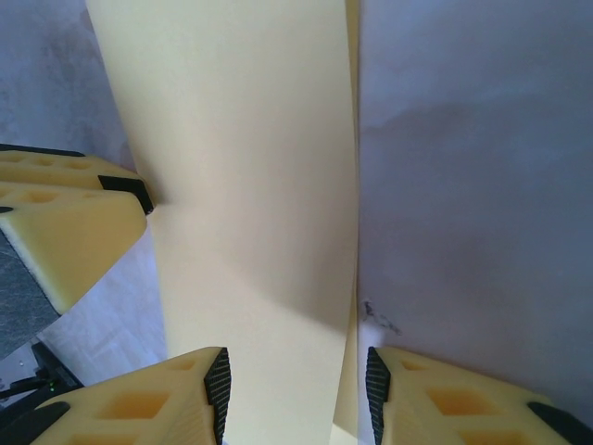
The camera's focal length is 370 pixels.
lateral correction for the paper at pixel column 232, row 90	left
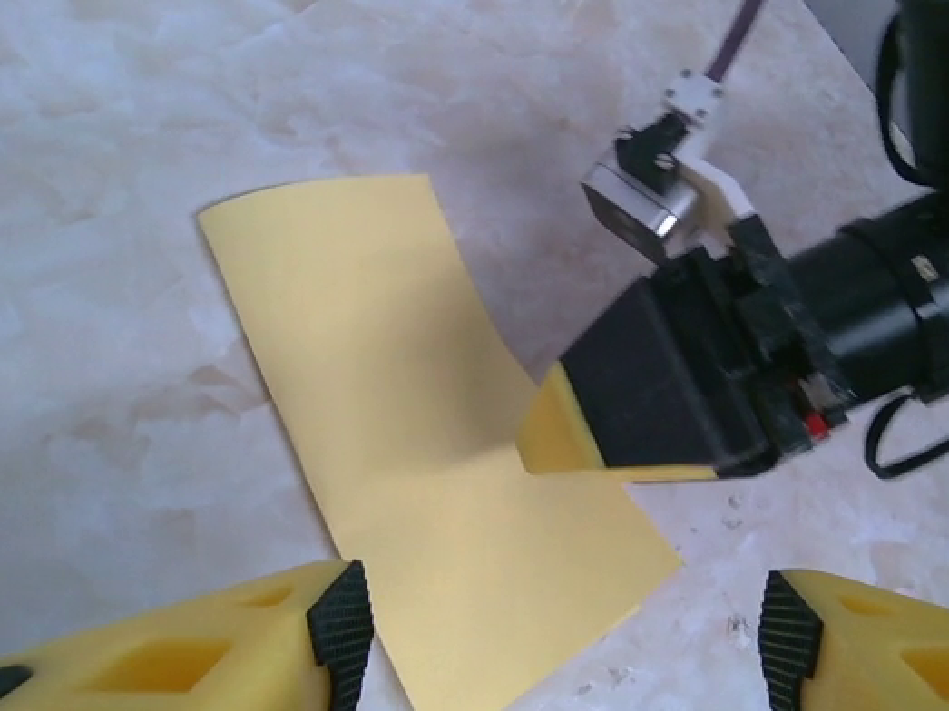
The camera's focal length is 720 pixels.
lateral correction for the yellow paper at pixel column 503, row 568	left
